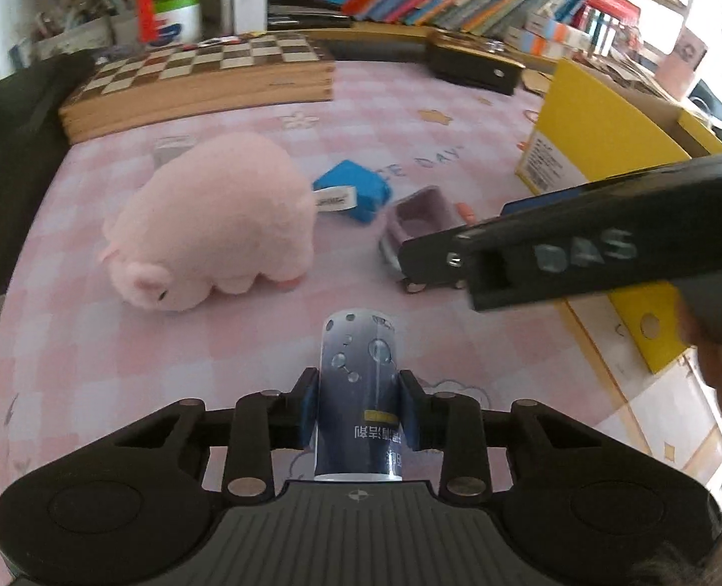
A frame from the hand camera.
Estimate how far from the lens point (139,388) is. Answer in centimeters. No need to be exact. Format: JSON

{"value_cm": 15}

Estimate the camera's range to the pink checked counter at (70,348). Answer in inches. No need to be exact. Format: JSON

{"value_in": 6}

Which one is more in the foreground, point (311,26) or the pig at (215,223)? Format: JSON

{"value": "pig at (215,223)"}

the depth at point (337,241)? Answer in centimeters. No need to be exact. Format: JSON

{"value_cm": 22}

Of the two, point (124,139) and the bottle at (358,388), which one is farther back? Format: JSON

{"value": "point (124,139)"}

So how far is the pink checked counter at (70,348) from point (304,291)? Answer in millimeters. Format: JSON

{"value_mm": 136}

